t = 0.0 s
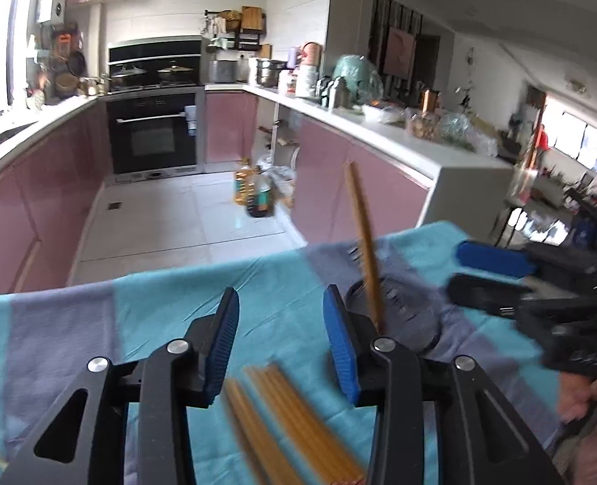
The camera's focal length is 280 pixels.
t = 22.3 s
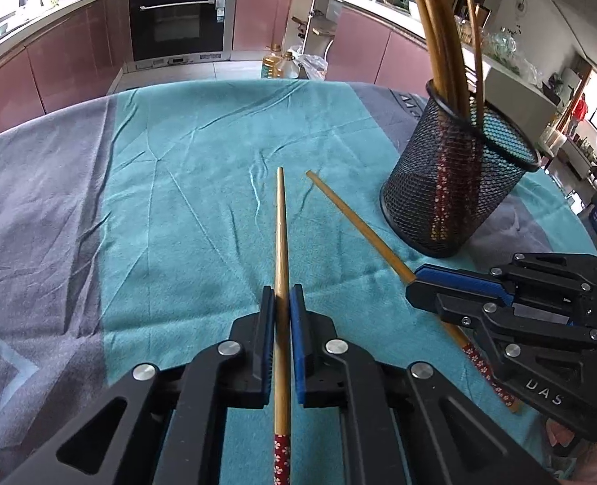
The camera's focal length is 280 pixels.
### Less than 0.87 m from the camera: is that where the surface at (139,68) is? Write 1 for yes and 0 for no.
0

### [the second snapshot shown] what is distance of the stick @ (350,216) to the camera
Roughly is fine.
0.2 m

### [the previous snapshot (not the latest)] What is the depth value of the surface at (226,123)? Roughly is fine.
2.1 m

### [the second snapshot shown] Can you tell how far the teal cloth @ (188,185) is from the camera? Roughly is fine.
0.2 m

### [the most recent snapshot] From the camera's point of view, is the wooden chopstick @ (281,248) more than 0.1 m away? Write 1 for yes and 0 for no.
1

